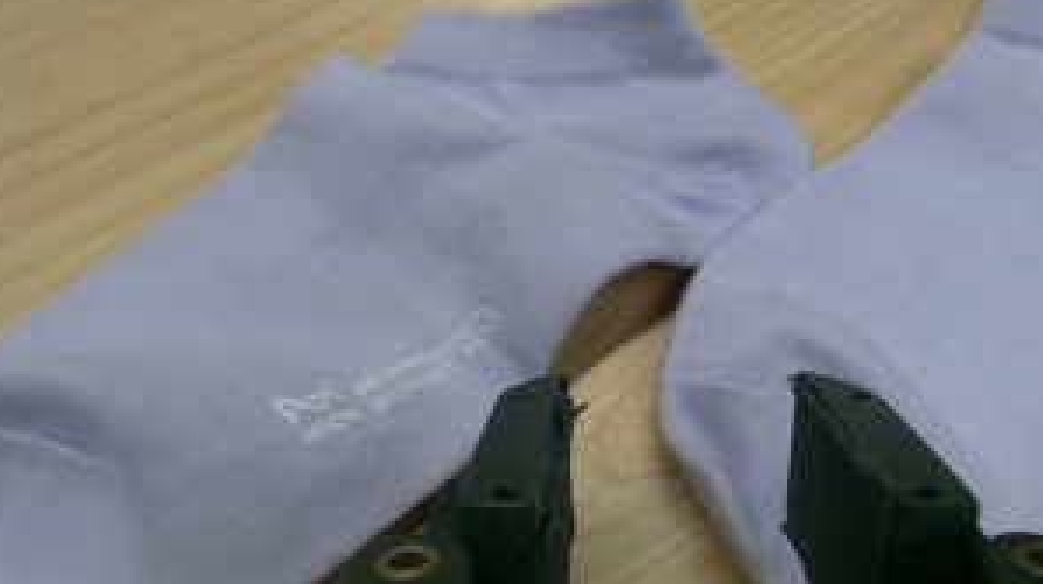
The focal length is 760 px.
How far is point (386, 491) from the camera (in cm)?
12.2
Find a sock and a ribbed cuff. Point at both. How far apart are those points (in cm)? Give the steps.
Sock: pixel (1030, 267), depth: about 14.8 cm
Ribbed cuff: pixel (624, 36), depth: about 16.2 cm
Offset in the image plane: about 9.5 cm
Depth offset = 16.2 - 14.8 = 1.4 cm
Straight-line distance = sqrt(offset in the image plane^2 + depth offset^2) = sqrt(9.5^2 + 1.4^2) = 9.6 cm
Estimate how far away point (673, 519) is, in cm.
12.8
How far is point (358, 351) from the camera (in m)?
0.13
